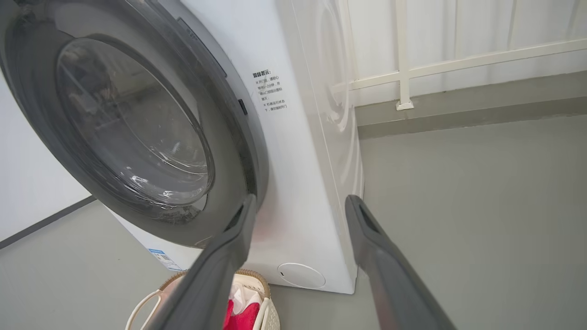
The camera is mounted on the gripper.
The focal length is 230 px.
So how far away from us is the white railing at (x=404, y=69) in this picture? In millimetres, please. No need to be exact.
Roughly 963 mm.
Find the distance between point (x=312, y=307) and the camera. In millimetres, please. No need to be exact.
Depth: 518 mm.
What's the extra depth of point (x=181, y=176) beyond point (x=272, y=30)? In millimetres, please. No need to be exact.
Close to 245 mm.
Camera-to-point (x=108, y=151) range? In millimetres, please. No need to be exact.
The camera is 472 mm from point (x=108, y=151).
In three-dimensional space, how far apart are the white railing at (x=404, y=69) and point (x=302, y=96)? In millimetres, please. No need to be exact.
Best guess: 895 mm.
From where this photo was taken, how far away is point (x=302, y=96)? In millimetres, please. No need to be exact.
Point (x=302, y=96) sits about 277 mm away.
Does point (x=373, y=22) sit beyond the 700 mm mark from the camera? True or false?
True
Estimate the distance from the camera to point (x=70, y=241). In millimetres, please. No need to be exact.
1060 mm from the camera.
